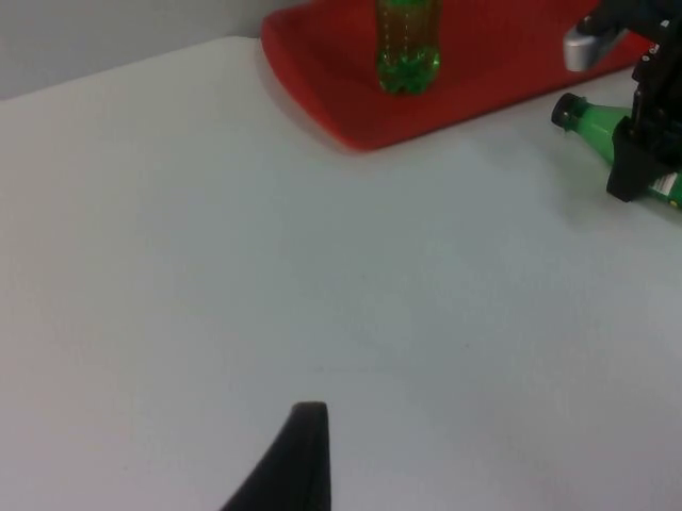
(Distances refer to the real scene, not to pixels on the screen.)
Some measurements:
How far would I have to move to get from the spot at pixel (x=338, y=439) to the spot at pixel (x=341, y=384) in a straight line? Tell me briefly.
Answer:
Roughly 0.040 m in a straight line.
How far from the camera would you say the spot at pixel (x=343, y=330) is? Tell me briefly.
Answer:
0.479 m, roughly.
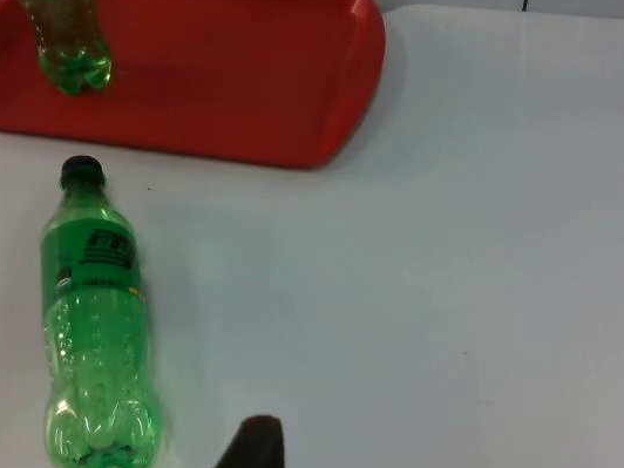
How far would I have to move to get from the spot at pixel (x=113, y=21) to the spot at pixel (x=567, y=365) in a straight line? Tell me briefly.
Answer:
Roughly 0.532 m in a straight line.
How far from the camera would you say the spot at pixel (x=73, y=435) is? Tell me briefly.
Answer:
0.382 m, roughly.
